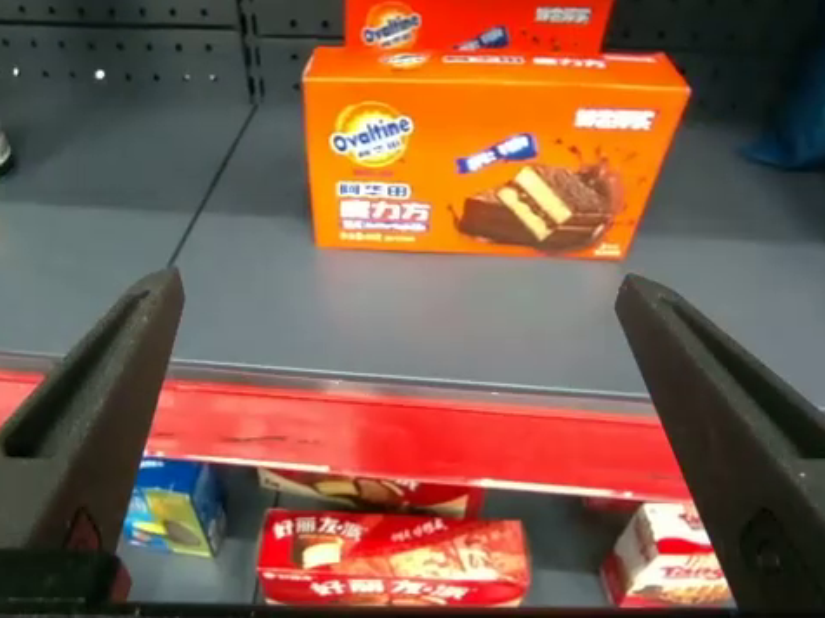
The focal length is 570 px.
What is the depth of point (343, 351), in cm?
26.3
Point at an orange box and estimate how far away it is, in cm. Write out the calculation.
Position in the image: (488, 155)
Opposite edges: (308, 151), (663, 157)
Apparent span = √((663 − 308)² + (157 − 151)²) = 355 px
True span ≈ 16.6 cm
Distance from the camera = focal length × true span / apparent span = 570 × 16.6 / 355 = 26.7 cm
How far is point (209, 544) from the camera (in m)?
0.582
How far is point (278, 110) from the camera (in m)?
0.427
